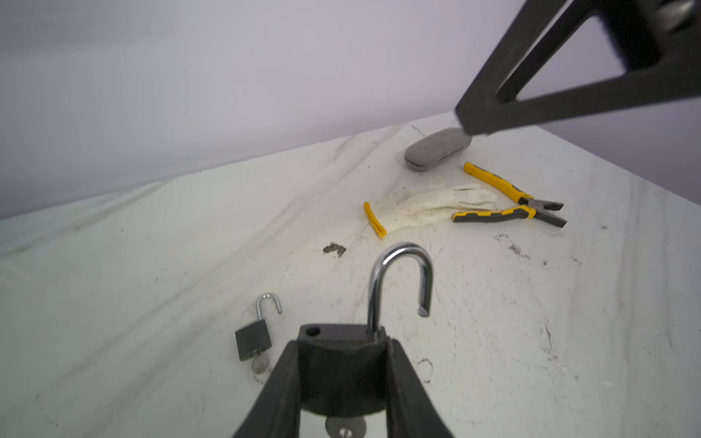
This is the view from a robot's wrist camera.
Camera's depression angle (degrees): 45 deg
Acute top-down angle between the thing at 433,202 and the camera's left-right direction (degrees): 15 deg
